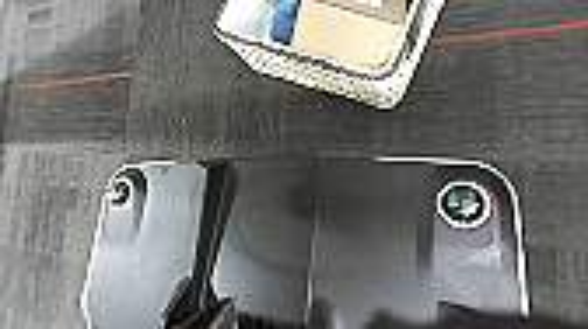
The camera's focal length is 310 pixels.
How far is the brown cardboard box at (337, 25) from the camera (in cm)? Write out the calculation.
Actual size: about 16.3 cm
Edges: (297, 17), (396, 39)
Apparent size = sqrt((396 - 297)^2 + (39 - 17)^2) = 101 px
Distance from the camera = focal length * actual size / apparent size = 310 * 16.3 / 101 = 50.0 cm
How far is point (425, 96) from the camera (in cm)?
63.0
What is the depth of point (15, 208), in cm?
111.5
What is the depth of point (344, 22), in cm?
48.5
